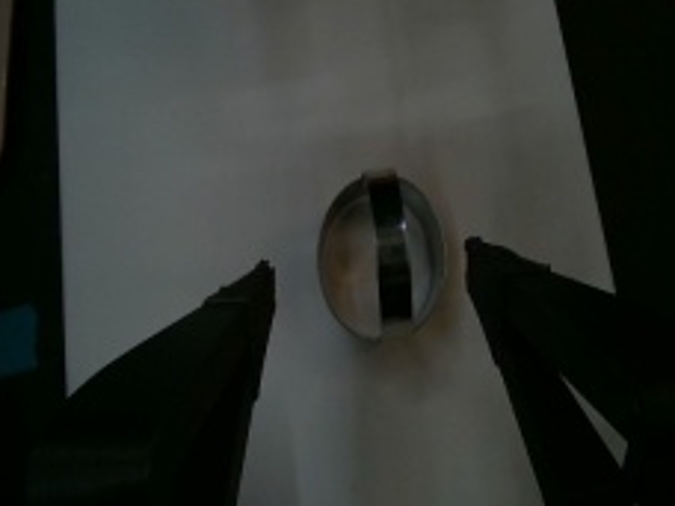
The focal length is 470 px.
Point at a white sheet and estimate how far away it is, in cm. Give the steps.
Position in the image: (279, 84)
Edges: (64, 230), (596, 211)
Size in the image = √((596 − 64)² + (230 − 211)²) = 532 px
Real size ≈ 29.6 cm
Distance from the camera = focal length × real size / size in the image = 470 × 29.6 / 532 = 26.2 cm
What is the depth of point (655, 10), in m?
0.284
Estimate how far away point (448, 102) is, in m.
0.269
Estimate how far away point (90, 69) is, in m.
0.268
